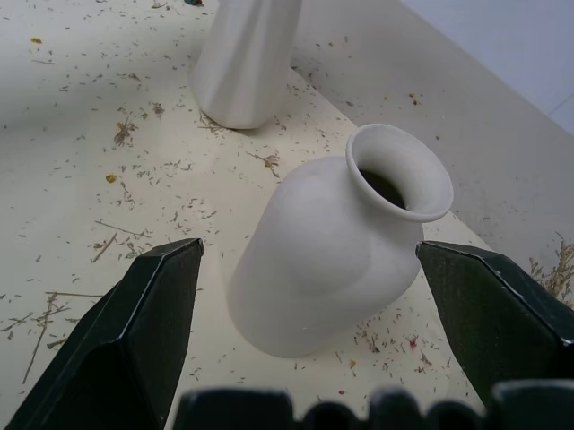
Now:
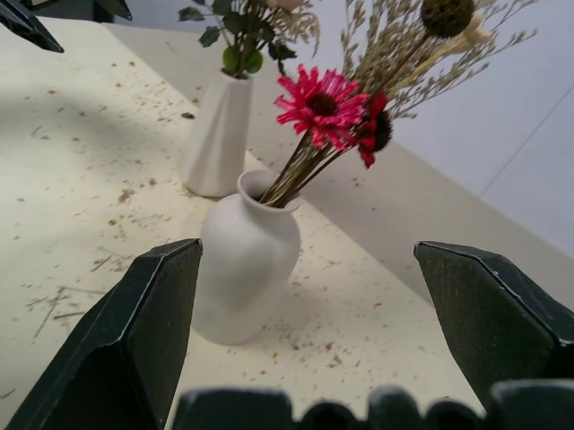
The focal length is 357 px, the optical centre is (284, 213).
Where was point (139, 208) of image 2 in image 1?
[145, 152]
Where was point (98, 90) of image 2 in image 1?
out of view
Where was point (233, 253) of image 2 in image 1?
[334, 281]
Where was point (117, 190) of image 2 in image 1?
[111, 125]
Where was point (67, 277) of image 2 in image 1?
[59, 277]
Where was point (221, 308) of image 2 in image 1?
[297, 335]
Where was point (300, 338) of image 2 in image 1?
[378, 334]
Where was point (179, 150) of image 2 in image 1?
[188, 55]
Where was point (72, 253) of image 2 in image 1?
[59, 235]
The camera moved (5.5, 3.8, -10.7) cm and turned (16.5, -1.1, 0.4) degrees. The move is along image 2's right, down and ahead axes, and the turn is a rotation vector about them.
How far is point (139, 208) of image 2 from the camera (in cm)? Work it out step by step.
Same point in image 1: (145, 152)
Lens distortion: small
Corrected for the turn = (145, 152) rotated by (-16.5, 1.1, -0.4) degrees = (154, 257)
Disparity in y = 257 - 208 = 49 px
Pixels from centre = 257 - 213 = 44 px
Depth = (focal length · move down - pixels from centre · move ahead) / disparity = (357 · 3.8 - 44 · (-10.7)) / 49 = (1356.6 - (-470.8)) / 49 = 1827.4 / 49 = 37.3 cm
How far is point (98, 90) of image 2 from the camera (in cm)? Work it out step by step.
Same point in image 1: out of view, so can't triangulate
Estimated depth ≈ 53.1 cm
